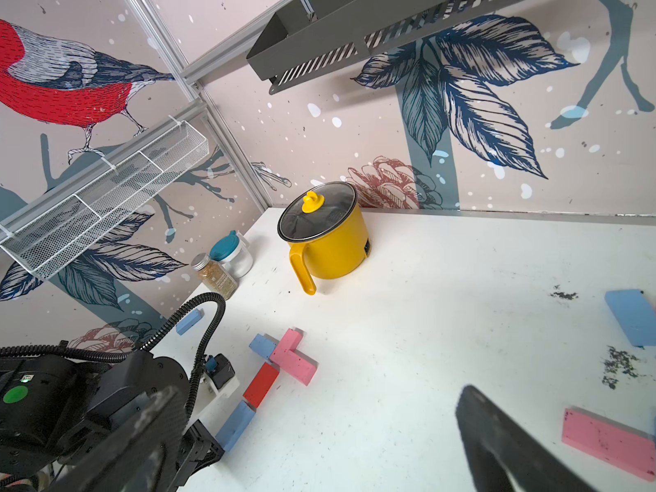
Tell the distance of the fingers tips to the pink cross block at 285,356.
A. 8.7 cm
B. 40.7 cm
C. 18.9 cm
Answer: B
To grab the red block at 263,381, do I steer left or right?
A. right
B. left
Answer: B
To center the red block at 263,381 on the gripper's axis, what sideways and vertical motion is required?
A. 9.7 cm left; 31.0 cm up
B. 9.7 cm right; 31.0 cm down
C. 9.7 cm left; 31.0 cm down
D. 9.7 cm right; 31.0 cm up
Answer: C
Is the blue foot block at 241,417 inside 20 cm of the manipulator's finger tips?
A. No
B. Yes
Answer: A
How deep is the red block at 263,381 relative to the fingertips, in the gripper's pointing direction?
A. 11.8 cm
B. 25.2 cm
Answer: B
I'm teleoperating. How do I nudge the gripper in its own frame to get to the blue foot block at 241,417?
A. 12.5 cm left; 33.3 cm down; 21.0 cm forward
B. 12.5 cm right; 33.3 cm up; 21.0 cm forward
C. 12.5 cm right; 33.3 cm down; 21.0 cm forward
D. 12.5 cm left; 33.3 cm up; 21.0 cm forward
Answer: A
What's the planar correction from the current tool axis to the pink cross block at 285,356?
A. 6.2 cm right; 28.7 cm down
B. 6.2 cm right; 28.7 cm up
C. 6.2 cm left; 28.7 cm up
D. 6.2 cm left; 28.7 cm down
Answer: D
